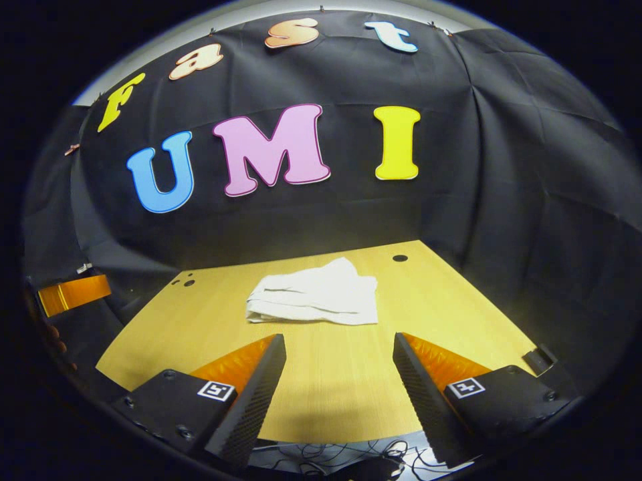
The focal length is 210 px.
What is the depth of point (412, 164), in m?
0.69
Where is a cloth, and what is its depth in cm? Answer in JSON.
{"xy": [325, 292], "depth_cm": 56.9}
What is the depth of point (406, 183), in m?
0.74
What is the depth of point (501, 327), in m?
0.36
